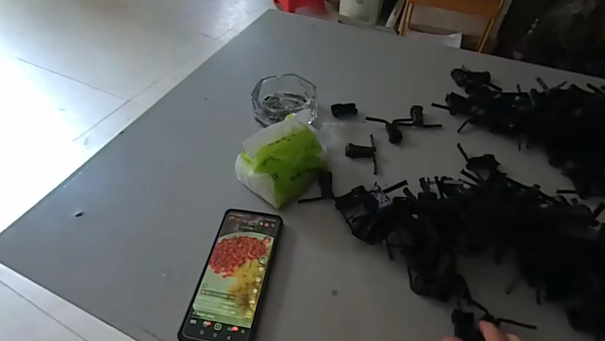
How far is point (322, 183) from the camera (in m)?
0.480
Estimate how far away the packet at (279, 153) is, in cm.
46.3
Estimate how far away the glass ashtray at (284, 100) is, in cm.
59.0
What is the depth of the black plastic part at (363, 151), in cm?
53.5
